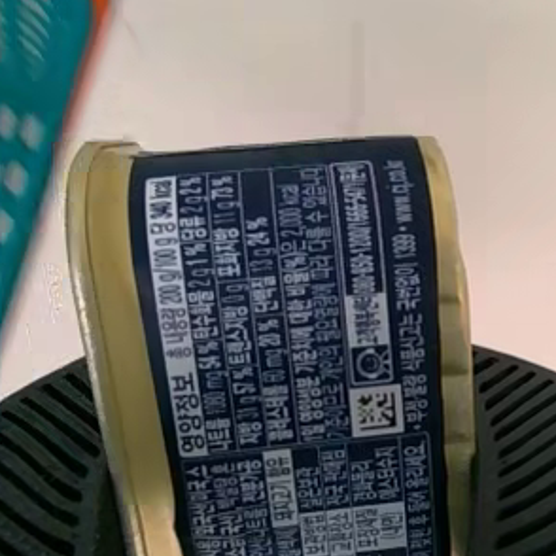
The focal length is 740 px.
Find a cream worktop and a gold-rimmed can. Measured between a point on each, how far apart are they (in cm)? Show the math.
Cream worktop: pixel (555, 201), depth ≈ 40.8 cm
Gold-rimmed can: pixel (307, 449), depth ≈ 9.7 cm
Offset across the image ≈ 14.5 cm
Depth offset = 40.8 − 9.7 = 31.1 cm
Total distance = √(offset across the image² + depth offset²) = √(14.5² + 31.1²) = 34.3 cm
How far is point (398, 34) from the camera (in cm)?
38.0
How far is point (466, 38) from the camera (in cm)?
39.3
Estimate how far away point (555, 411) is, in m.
0.108
